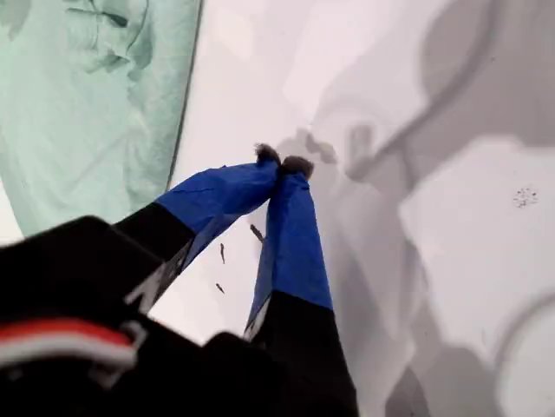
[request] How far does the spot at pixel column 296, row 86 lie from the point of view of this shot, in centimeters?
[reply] 14.9 cm
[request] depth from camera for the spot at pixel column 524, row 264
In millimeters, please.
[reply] 114 mm
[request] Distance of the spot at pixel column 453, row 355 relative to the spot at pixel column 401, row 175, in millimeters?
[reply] 59 mm
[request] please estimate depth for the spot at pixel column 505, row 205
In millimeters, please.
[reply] 113 mm
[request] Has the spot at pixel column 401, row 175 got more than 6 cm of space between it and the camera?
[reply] yes
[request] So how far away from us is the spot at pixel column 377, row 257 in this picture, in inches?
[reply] 5.7 in
